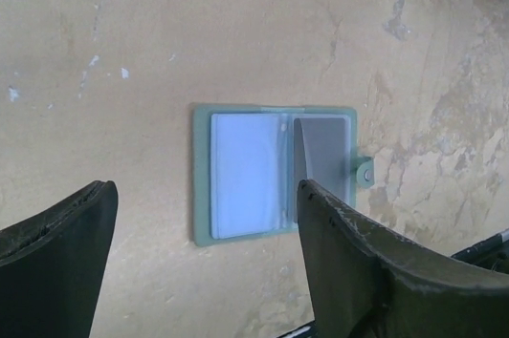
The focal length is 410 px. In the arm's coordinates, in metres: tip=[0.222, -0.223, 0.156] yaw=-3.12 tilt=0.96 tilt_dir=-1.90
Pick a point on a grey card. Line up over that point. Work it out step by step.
Grey card: pixel (328, 151)
Where the gripper would land: (119, 166)
Offset right in the image ≈ 0.172 m
Offset up in the image ≈ 0.009 m
Image right, in the arm's axes = (cos(yaw), sin(yaw)) = (cos(-3.12), sin(-3.12)) = (-1.000, -0.022)
Image up, in the arm's axes = (-sin(yaw), cos(yaw)) = (0.022, -1.000)
Move = offset right * image right + offset up * image up = 0.172 * (-1.000, -0.022) + 0.009 * (0.022, -1.000) = (-0.172, -0.013) m
Target = tip + move = (0.222, -0.223) + (-0.172, -0.013) = (0.050, -0.236) m
Distance to move = sqrt((-0.172)^2 + (-0.013)^2) = 0.172 m
Lined up before moving (within 0.02 m)? 0.172 >= 0.02, so no
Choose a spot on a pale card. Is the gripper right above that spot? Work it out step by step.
Pale card: pixel (247, 174)
Where the gripper would land: (119, 166)
Offset right in the image ≈ 0.097 m
Offset up in the image ≈ -0.008 m
Image right, in the arm's axes = (cos(yaw), sin(yaw)) = (cos(-3.12), sin(-3.12)) = (-1.000, -0.022)
Image up, in the arm's axes = (-sin(yaw), cos(yaw)) = (0.022, -1.000)
Move = offset right * image right + offset up * image up = 0.097 * (-1.000, -0.022) + (-0.008) * (0.022, -1.000) = (-0.097, 0.006) m
Target = tip + move = (0.222, -0.223) + (-0.097, 0.006) = (0.125, -0.217) m
Distance to move = sqrt((-0.097)^2 + 0.006^2) = 0.097 m
Lined up (within 0.02 m)? 0.097 >= 0.02, so no
